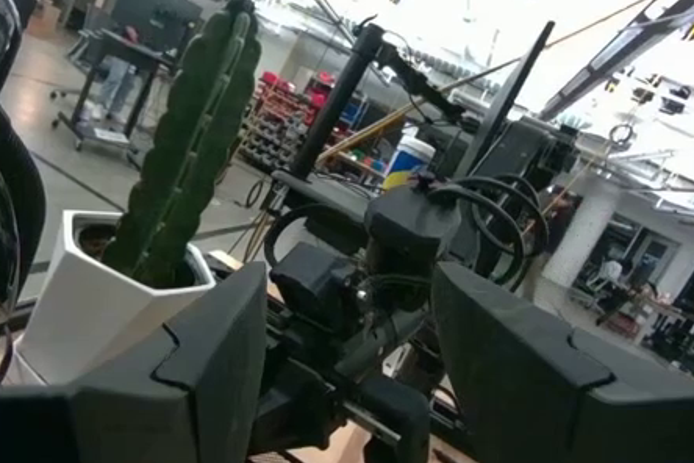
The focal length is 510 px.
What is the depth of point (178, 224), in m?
0.41
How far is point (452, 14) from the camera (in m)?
4.01
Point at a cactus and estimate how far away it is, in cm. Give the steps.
Pixel: (213, 82)
Edge pixels: (158, 125), (228, 153)
Span in the image = sqrt((228 - 158)^2 + (153 - 125)^2) = 75 px
True span ≈ 5.9 cm
Distance from the camera = focal length * true span / span in the image = 510 * 5.9 / 75 = 40.1 cm
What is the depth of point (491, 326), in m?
0.08
